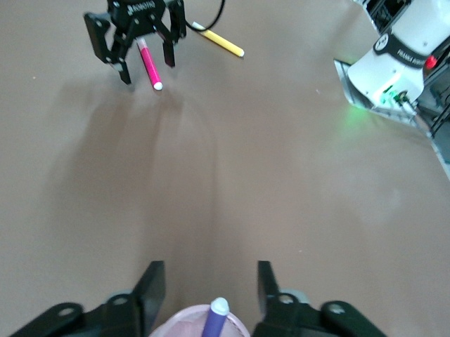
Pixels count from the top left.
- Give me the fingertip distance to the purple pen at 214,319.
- Approx. 0.040m.
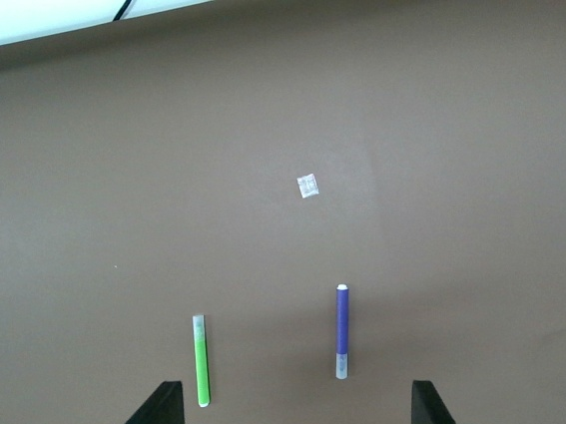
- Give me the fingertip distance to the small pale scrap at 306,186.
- Approx. 0.405m.
